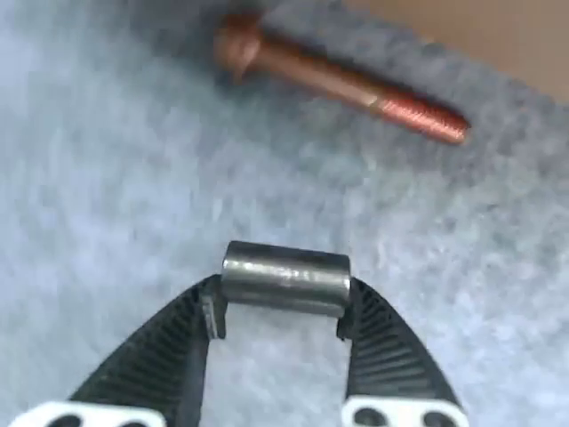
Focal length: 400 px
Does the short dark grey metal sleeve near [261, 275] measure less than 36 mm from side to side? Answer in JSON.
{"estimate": true}
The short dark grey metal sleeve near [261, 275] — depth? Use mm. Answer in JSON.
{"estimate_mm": 108}
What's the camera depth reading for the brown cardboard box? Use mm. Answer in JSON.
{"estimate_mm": 87}
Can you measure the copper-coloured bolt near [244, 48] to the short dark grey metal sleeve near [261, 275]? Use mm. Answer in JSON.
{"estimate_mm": 63}
